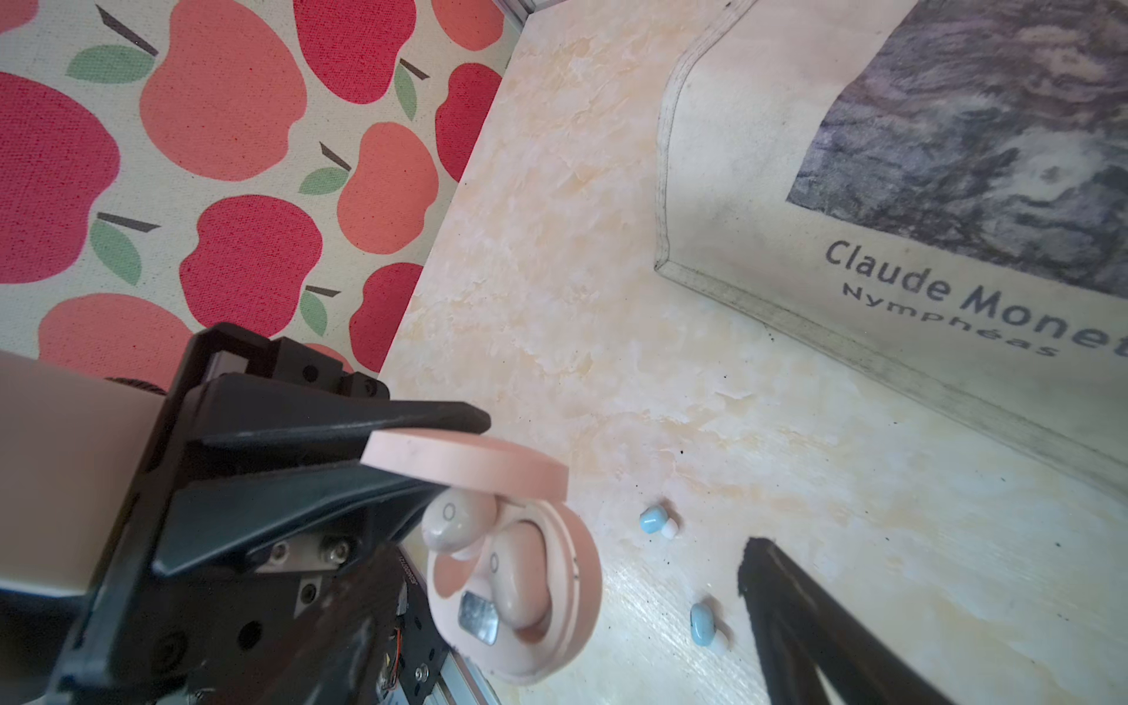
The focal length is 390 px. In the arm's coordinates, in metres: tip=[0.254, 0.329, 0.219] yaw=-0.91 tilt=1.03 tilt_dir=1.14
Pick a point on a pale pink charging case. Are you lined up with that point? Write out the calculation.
Pale pink charging case: at (567, 611)
Going straight down, the gripper lands at: (569, 564)
Gap right in the image ~ 0.000 m
Gap up in the image ~ -0.009 m
Image right, in the arm's axes = (cos(yaw), sin(yaw)) = (cos(-0.91), sin(-0.91)) = (0.614, -0.790)
Image up, in the arm's axes = (-sin(yaw), cos(yaw)) = (0.790, 0.614)
Move = gap right * image right + gap up * image up = 0.000 * (0.614, -0.790) + (-0.009) * (0.790, 0.614) = (-0.007, -0.006) m
Target = tip + move = (0.254, 0.329) + (-0.007, -0.006) = (0.247, 0.323) m
Length of the move = sqrt((-0.007)**2 + (-0.006)**2) = 0.009 m
Lined up (within 0.02 m)? 0.009 < 0.02, so yes
